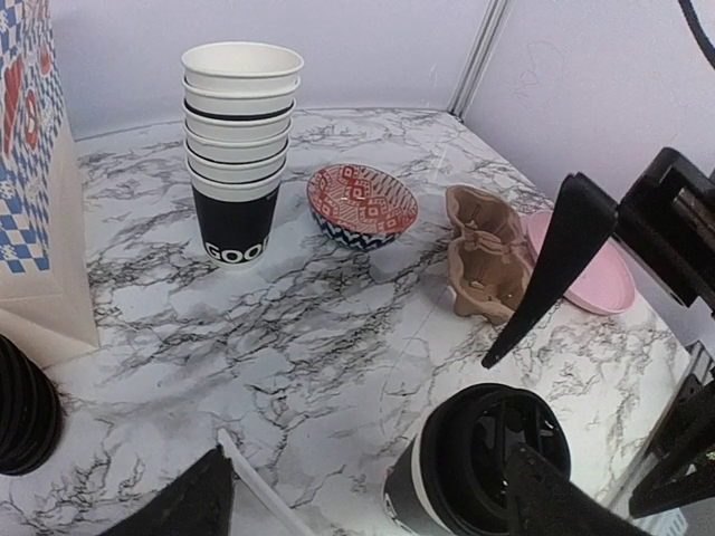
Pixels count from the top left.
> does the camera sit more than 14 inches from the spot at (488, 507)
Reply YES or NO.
NO
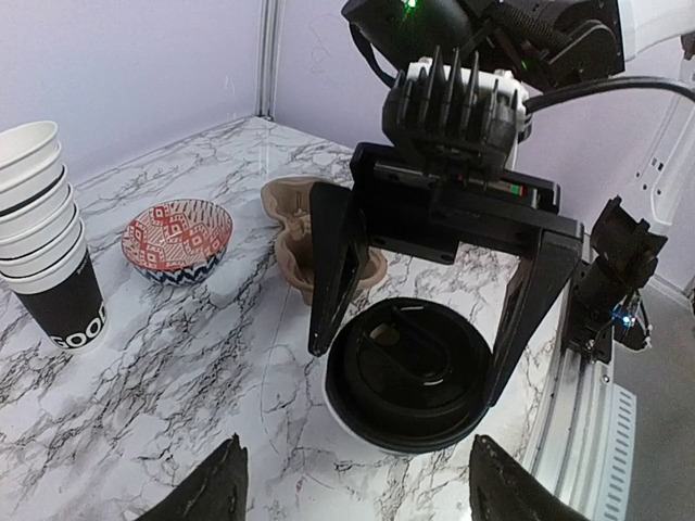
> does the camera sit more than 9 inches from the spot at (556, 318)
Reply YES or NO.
YES
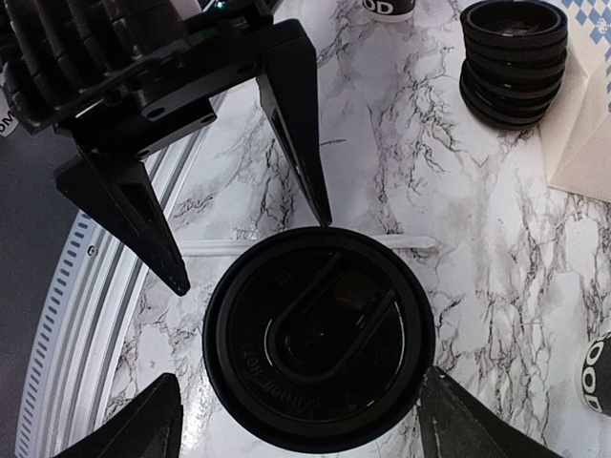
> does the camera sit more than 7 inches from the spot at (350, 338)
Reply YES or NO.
NO
